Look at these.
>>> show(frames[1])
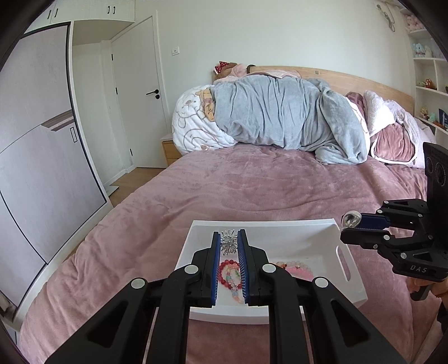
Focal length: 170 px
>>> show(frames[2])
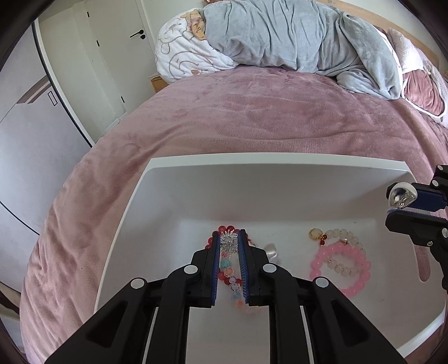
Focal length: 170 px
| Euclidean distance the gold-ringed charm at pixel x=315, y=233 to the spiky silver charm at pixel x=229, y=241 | 12.1cm. |
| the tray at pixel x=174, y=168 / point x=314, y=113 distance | 37.1cm. |
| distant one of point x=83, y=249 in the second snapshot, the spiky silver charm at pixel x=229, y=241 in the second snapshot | Point x=83, y=249 in the second snapshot. |
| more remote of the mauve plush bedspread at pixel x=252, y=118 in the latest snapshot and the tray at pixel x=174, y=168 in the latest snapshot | The mauve plush bedspread. |
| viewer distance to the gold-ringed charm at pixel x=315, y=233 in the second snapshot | 18.8cm. |
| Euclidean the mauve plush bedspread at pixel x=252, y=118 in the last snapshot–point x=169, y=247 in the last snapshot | 31.0cm. |
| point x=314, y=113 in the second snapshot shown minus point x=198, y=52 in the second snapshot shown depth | -16.6cm. |
